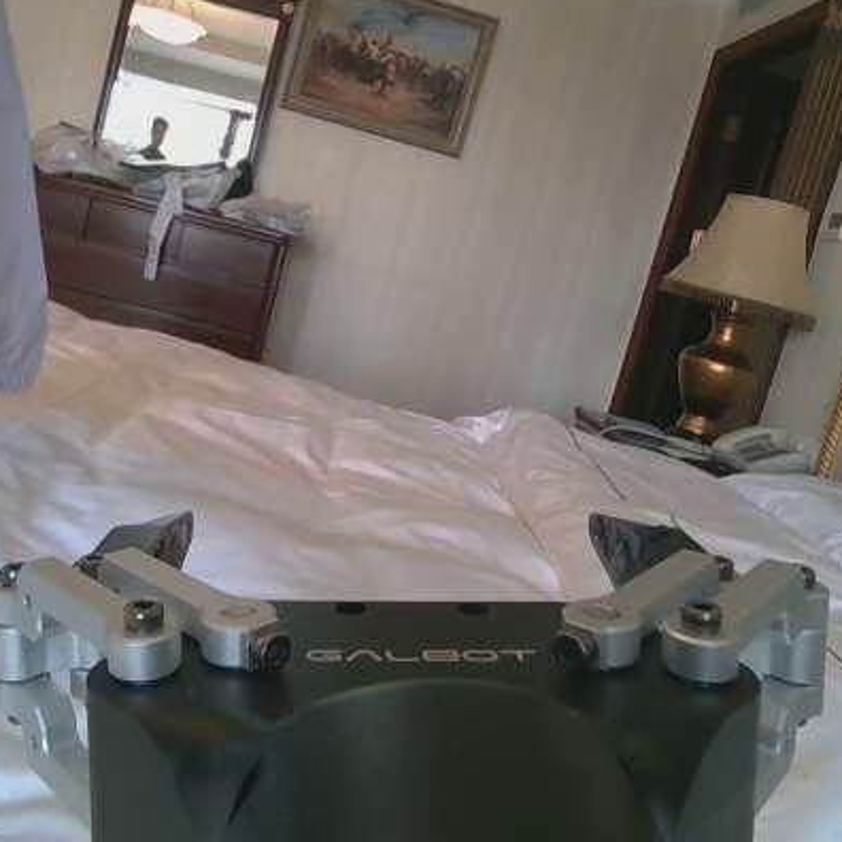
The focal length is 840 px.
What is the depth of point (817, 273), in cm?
249.6
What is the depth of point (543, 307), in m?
3.781
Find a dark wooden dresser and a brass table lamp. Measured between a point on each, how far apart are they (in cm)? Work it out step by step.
Dark wooden dresser: pixel (213, 294), depth ≈ 322.5 cm
Brass table lamp: pixel (747, 266), depth ≈ 230.9 cm
Offset across the image ≈ 163.7 cm
Depth offset = 322.5 - 230.9 = 91.6 cm
Total distance = √(offset across the image² + depth offset²) = √(163.7² + 91.6²) = 187.6 cm
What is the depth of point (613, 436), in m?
2.243
